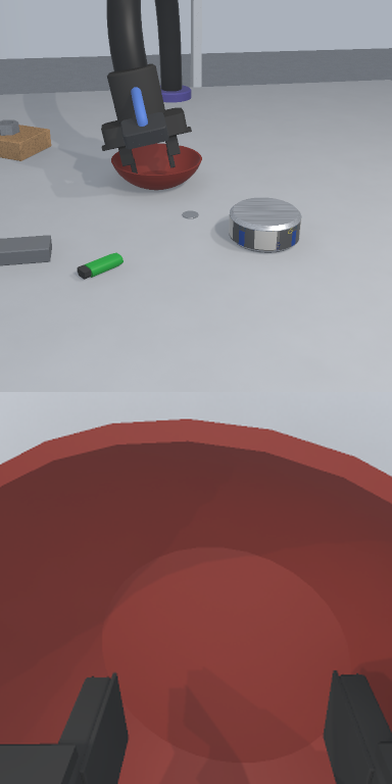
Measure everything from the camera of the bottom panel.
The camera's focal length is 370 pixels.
the bowl at (232, 640) camera range: 10 cm.
depth at the surface at (267, 608): 10 cm.
farther from camera (the surface at (246, 771) vs the surface at (200, 594)): The surface at (246, 771).
estimated 3D distance, the bowl at (232, 640) to the surface at (244, 497): 5 cm.
Euclidean distance the surface at (267, 608) to the surface at (182, 405): 5 cm.
the surface at (27, 557) distance from lens: 9 cm.
